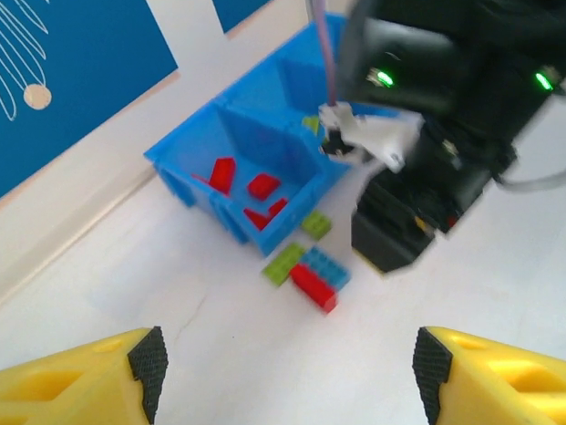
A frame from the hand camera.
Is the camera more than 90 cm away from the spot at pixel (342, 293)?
no
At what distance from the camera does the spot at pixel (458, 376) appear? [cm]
roughly 7.1 cm
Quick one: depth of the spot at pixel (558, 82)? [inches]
roughly 7.2 in
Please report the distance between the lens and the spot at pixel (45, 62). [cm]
roughly 50.9 cm
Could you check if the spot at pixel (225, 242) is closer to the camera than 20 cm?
no
